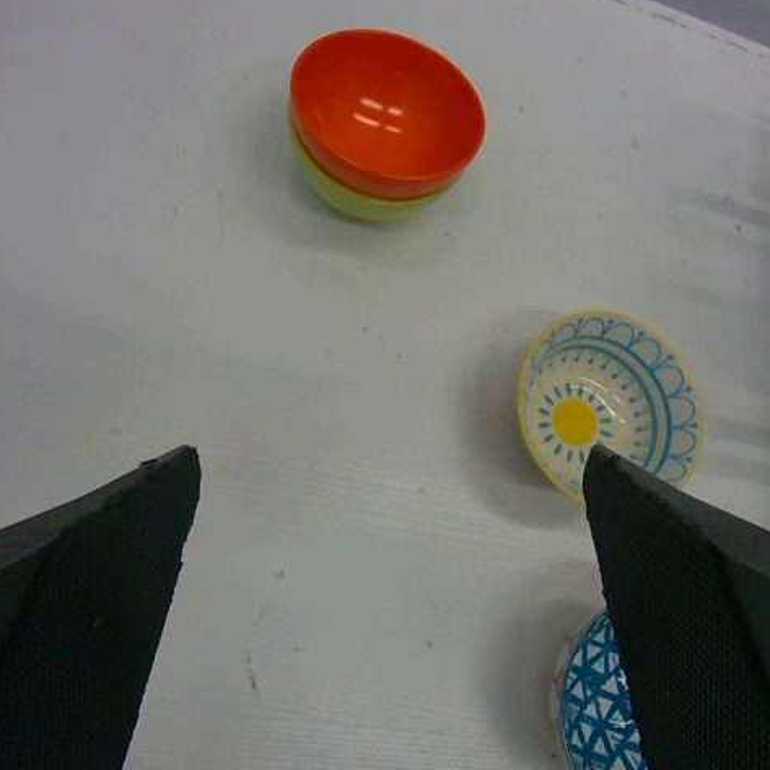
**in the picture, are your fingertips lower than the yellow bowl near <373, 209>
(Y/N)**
Y

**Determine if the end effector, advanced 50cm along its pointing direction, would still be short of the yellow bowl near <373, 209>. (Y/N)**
N

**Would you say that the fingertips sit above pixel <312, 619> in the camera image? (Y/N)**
Y

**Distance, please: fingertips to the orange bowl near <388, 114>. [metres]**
About 0.310m

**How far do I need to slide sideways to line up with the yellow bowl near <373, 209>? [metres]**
Left: 0.016m

